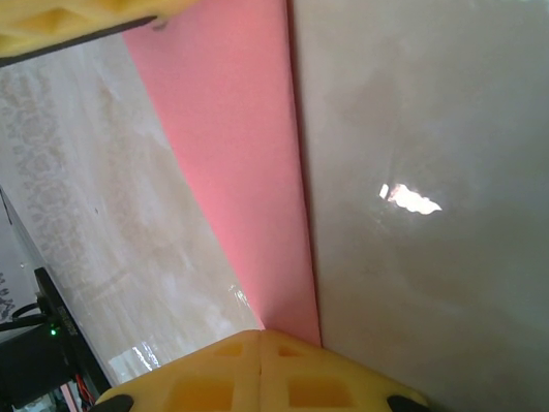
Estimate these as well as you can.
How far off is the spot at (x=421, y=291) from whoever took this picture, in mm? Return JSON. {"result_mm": 57}
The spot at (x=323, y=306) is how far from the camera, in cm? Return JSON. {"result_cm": 7.6}
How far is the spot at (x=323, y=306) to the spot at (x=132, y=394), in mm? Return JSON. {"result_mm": 35}
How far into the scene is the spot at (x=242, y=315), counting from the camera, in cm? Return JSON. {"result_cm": 10.3}
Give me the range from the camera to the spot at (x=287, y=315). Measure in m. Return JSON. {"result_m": 0.085}
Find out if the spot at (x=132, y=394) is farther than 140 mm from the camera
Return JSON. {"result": false}
